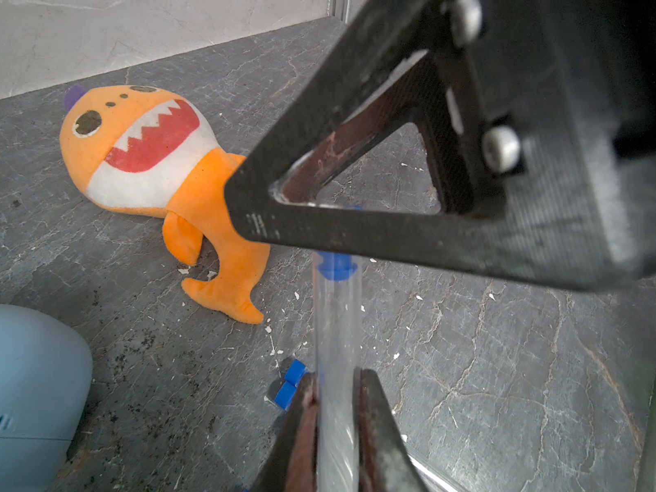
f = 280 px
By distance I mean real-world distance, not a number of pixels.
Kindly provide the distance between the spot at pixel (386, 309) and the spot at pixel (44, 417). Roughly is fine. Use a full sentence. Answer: The Euclidean distance from the spot at pixel (386, 309) to the spot at pixel (44, 417) measures 232 millimetres.
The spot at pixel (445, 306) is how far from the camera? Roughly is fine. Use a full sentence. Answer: The spot at pixel (445, 306) is at a depth of 269 millimetres.
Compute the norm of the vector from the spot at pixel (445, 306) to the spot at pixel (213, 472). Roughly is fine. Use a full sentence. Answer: The distance from the spot at pixel (445, 306) to the spot at pixel (213, 472) is 224 millimetres.
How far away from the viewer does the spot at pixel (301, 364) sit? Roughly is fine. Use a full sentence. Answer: The range from the camera to the spot at pixel (301, 364) is 219 millimetres.
